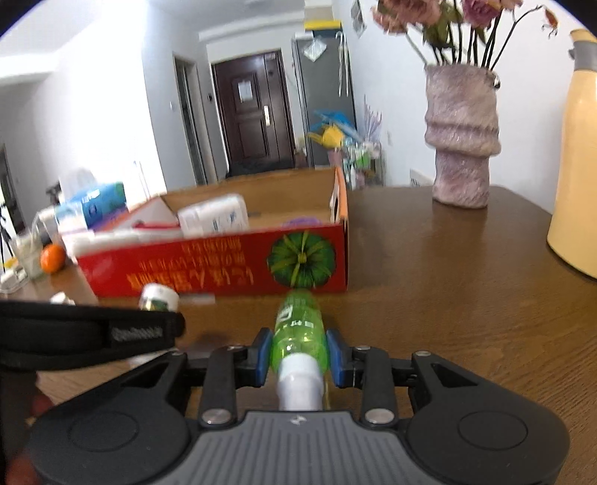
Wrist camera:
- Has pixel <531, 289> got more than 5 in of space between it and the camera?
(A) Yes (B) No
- A
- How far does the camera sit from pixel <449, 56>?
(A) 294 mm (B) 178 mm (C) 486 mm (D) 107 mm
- A
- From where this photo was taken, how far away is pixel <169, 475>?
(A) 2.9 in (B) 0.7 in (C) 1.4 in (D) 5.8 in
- C
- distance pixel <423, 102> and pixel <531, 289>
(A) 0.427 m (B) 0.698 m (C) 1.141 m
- C
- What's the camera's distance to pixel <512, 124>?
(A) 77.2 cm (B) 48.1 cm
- B
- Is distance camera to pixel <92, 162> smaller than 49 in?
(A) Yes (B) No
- B
